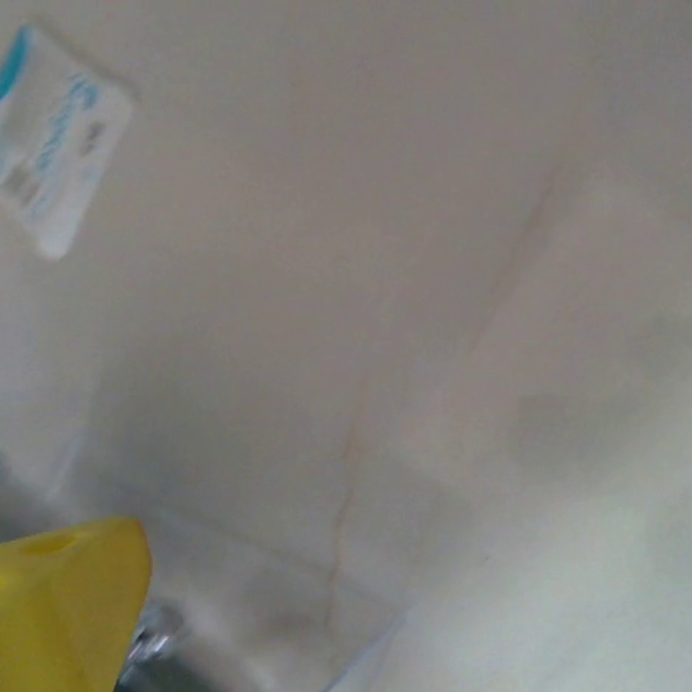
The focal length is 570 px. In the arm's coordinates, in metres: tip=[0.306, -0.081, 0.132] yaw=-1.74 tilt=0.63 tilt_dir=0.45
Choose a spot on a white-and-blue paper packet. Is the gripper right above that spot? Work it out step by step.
White-and-blue paper packet: at (43, 137)
Going straight down, the gripper lands at: (558, 450)
Error right in the image ≈ -0.276 m
Error up in the image ≈ 0.154 m
Image right, in the arm's axes = (cos(yaw), sin(yaw)) = (cos(-1.74), sin(-1.74)) = (-0.168, -0.986)
Image up, in the arm's axes = (-sin(yaw), cos(yaw)) = (0.986, -0.168)
Move = error right * image right + error up * image up = -0.276 * (-0.168, -0.986) + 0.154 * (0.986, -0.168) = (0.198, 0.246) m
New position = tip + move = (0.306, -0.081) + (0.198, 0.246) = (0.504, 0.165) m
Distance to move = sqrt(0.198^2 + 0.246^2) = 0.316 m
Lined up (within 0.02 m)? 0.316 >= 0.02, so no
